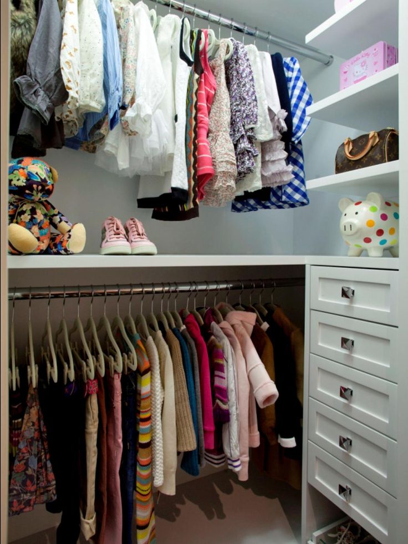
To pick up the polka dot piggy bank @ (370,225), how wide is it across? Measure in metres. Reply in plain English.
Something like 0.25m.
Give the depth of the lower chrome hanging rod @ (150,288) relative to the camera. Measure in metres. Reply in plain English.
Roughly 1.58m.
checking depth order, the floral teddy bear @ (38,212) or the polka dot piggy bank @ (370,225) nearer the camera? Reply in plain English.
It looks like the floral teddy bear is nearer.
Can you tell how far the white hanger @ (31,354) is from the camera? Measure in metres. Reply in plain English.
1.28m or so.
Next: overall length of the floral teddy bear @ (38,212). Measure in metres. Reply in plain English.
0.29m, roughly.
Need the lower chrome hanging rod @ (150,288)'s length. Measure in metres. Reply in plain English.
Approximately 1.09m.
